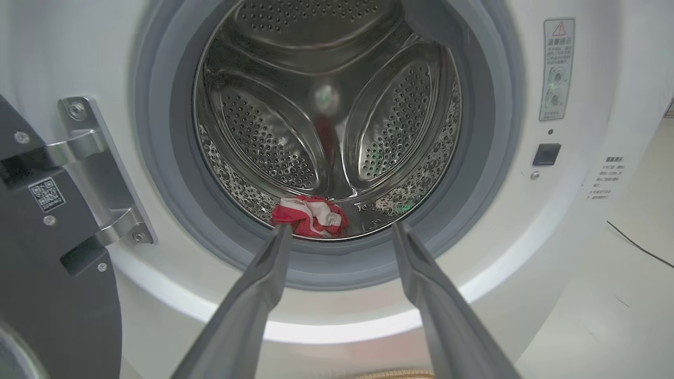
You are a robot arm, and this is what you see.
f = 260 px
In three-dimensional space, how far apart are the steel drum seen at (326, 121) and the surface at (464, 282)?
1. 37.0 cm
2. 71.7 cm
1
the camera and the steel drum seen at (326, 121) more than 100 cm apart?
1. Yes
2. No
2
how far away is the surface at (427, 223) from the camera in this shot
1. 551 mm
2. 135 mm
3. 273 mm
3
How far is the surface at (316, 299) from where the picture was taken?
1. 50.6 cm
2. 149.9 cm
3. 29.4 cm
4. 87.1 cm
3
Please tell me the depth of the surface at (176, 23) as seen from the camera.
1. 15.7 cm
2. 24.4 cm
1
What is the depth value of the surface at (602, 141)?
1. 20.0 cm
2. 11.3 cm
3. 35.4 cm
1
